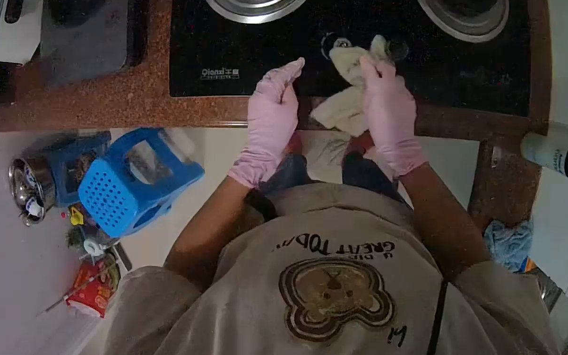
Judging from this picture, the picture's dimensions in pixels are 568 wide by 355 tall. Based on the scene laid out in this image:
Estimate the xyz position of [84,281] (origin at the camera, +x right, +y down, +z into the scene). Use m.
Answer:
(-1.260, 0.673, 1.433)

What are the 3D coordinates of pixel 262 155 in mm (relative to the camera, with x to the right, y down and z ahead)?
(-32, -32, 419)

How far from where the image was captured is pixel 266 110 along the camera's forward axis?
16.59 inches

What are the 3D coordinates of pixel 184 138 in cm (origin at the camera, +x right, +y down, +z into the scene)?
(-51.2, -19.8, 142.3)

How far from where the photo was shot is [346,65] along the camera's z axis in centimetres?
46.4

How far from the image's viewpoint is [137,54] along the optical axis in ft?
1.723

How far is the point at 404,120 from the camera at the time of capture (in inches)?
16.97

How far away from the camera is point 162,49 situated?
518 millimetres

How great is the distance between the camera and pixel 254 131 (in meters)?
0.425

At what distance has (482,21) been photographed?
39.4cm

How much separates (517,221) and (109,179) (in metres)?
1.318

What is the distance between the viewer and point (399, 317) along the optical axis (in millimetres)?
196

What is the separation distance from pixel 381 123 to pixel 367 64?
104 mm

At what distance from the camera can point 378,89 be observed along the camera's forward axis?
0.438m
